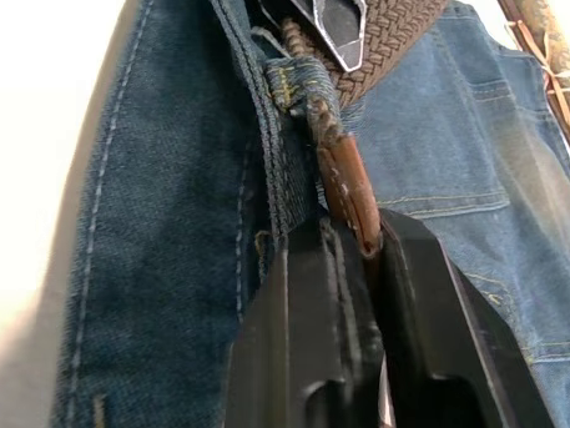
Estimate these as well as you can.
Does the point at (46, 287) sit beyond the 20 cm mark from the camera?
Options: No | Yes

No

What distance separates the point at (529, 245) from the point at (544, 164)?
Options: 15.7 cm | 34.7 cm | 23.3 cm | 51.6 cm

15.7 cm

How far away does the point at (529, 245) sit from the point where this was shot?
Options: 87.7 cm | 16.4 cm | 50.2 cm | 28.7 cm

28.7 cm

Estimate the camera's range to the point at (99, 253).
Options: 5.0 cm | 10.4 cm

10.4 cm

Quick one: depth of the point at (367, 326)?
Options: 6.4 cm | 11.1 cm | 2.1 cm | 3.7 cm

6.4 cm

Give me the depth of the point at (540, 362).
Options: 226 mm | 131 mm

226 mm

